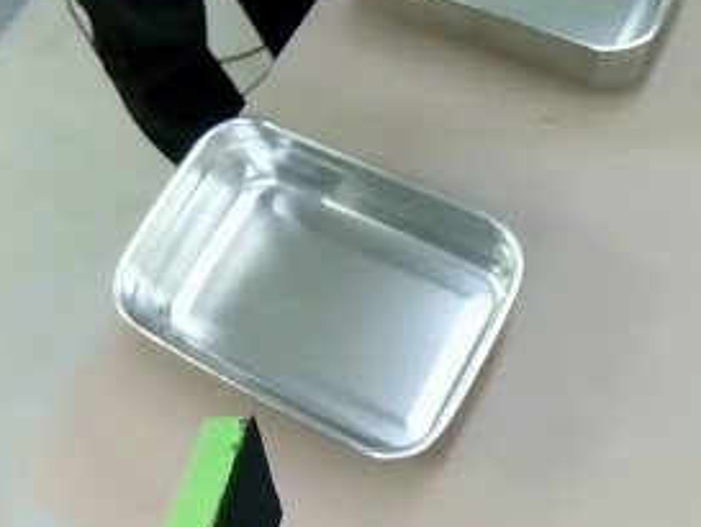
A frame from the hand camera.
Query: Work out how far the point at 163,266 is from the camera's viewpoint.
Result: About 48.6 centimetres from the camera.
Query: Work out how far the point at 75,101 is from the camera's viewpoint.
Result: About 171.6 centimetres from the camera.
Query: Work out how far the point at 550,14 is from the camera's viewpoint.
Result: About 53.6 centimetres from the camera.
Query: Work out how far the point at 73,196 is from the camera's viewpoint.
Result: About 163.6 centimetres from the camera.
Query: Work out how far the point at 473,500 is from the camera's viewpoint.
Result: About 44.3 centimetres from the camera.
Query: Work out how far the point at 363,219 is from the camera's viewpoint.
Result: About 50.0 centimetres from the camera.
